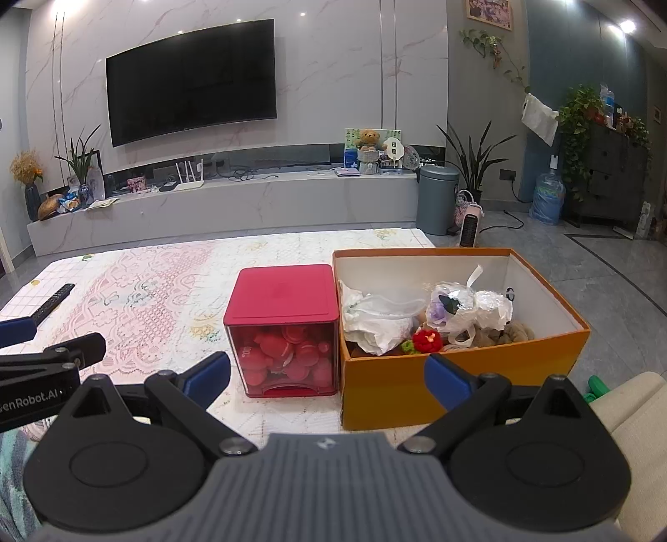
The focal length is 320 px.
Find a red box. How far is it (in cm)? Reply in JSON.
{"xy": [281, 317], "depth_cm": 29.7}
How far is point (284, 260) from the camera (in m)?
0.649
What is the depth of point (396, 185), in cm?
180.3
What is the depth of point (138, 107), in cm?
151.8
